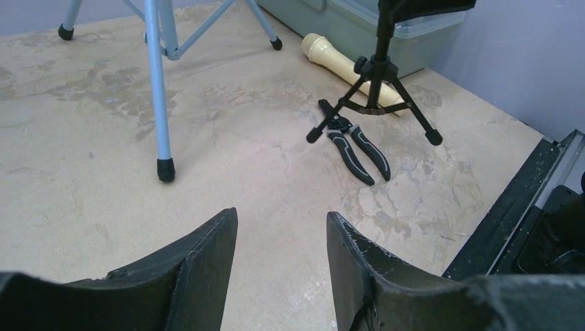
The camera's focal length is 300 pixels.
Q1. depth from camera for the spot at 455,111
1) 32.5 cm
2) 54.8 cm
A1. 2) 54.8 cm

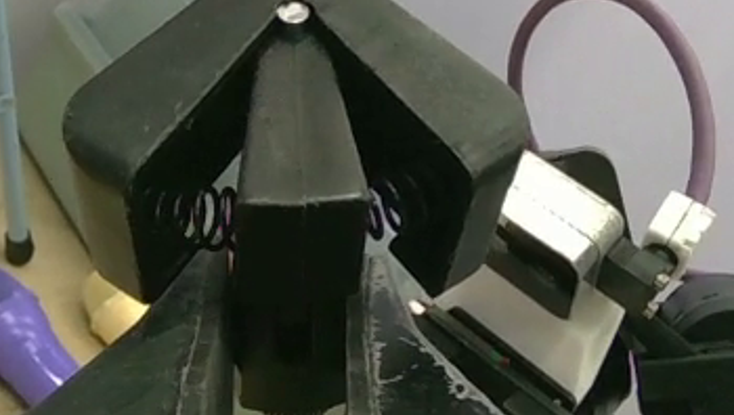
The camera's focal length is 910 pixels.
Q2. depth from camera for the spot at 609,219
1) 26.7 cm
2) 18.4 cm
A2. 1) 26.7 cm

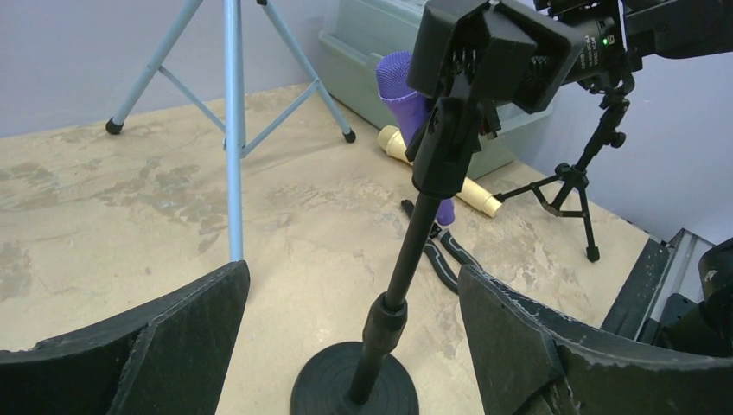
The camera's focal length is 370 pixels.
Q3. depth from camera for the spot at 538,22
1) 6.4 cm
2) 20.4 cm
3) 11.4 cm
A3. 3) 11.4 cm

